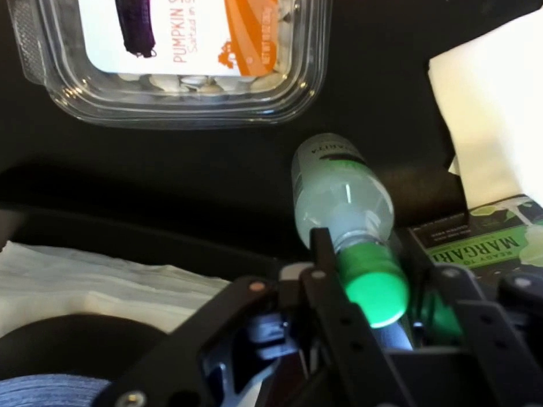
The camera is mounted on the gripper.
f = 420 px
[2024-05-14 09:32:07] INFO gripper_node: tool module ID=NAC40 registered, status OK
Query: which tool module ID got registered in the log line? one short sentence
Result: The registered tool module ID is NAC40.
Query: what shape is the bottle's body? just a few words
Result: rounded, roughly cylindrical
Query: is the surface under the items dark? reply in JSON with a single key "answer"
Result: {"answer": "yes"}
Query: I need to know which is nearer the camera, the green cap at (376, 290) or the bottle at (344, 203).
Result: the green cap
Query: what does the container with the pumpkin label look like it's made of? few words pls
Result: clear plastic
